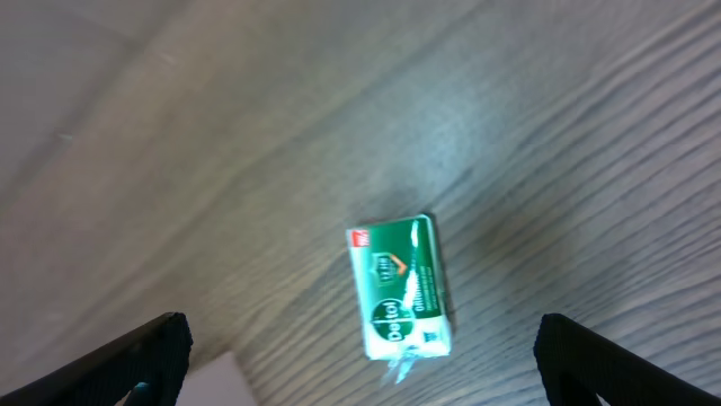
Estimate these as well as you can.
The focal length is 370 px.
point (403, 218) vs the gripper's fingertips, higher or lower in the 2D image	Higher.
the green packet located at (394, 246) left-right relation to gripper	Right.
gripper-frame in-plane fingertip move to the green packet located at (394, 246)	Right 2 centimetres; down 5 centimetres.
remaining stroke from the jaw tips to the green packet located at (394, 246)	13 centimetres.
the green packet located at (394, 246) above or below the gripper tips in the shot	Above.
